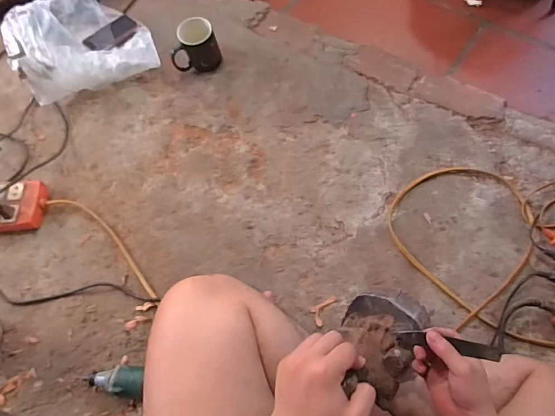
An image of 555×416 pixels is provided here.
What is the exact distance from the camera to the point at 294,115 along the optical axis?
3.179 feet

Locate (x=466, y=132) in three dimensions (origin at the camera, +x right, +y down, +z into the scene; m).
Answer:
(0.416, -0.168, 0.892)

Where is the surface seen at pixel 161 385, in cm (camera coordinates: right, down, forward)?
(-13.9, 21.7, 52.6)

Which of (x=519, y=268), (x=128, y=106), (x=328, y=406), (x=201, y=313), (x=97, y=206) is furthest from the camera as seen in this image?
(x=128, y=106)

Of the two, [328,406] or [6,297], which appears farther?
[6,297]

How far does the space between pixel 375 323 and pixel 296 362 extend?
184 mm

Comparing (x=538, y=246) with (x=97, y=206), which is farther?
(x=97, y=206)

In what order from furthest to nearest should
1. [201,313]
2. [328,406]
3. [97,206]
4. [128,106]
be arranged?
[128,106] → [97,206] → [201,313] → [328,406]

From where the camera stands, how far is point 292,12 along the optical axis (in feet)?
4.024

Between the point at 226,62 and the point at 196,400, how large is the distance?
2.652 feet

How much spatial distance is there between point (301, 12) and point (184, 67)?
0.410m

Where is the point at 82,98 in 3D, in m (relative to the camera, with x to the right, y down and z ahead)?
(-0.468, -0.265, 1.079)

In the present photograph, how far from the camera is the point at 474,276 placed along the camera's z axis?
75.8 centimetres

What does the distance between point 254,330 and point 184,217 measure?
1.310ft

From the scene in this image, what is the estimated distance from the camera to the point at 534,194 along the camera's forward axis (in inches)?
31.17

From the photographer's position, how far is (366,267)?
0.807 meters

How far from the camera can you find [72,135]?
104.4 centimetres

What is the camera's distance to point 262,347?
564 mm

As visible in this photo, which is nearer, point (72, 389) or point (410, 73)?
point (72, 389)

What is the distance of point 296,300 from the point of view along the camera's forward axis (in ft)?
2.626

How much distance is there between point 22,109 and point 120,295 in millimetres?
580

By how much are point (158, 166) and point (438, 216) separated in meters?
0.618

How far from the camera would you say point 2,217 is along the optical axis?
2.986ft
